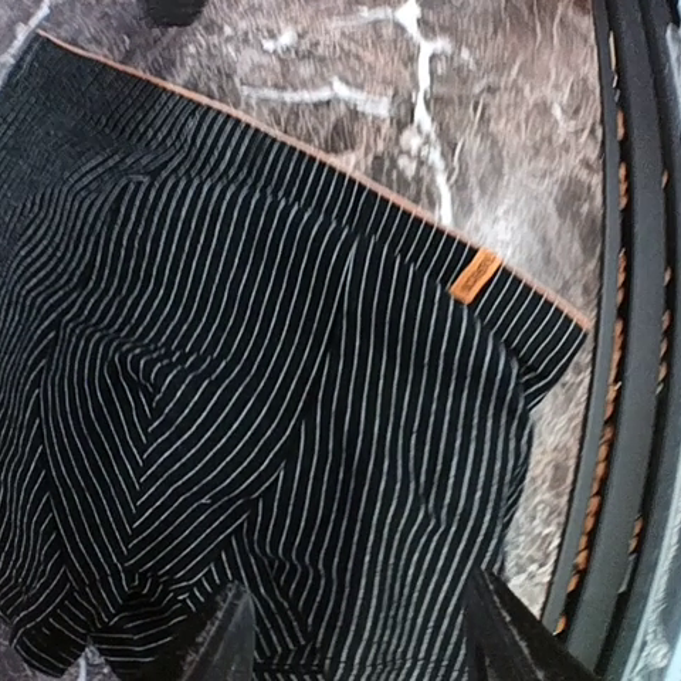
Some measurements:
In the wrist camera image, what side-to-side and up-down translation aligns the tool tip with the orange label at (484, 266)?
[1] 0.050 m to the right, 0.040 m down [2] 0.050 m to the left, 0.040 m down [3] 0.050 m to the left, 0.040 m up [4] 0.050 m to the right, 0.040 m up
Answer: [4]
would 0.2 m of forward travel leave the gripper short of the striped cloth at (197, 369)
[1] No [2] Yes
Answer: [1]
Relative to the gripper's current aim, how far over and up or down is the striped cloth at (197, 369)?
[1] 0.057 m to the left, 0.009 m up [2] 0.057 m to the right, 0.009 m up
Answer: [1]
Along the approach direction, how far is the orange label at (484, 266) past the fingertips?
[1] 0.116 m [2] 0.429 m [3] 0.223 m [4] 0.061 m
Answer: [1]
